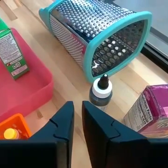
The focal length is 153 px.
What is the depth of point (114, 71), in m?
0.33
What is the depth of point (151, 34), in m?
1.63
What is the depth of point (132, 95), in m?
0.31
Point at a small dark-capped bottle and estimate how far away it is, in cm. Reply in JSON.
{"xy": [100, 91], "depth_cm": 21.2}
